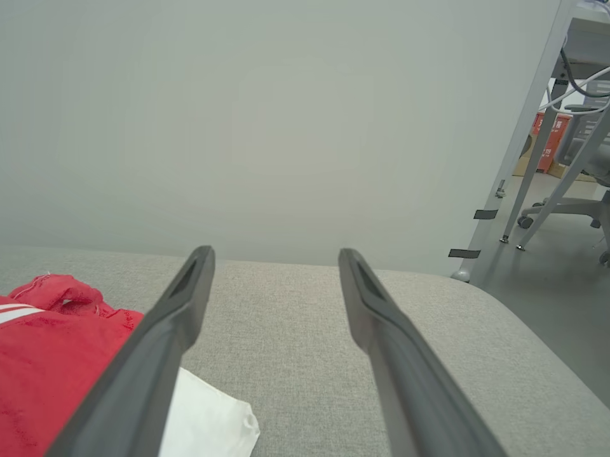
The office chair at (609,164) has a depth from the camera of 52.3 in.
In the depth comparison of pixel (150,105) and pixel (574,42), the closer one is pixel (150,105).
Pixel (532,280) has a depth from the camera of 52.8 in.
Of the two, pixel (276,202) and pixel (72,323), the farther is pixel (276,202).
The scene depth at pixel (470,301) is 16.8 in.
The distance from the camera to pixel (72,191) is 23.0 in.
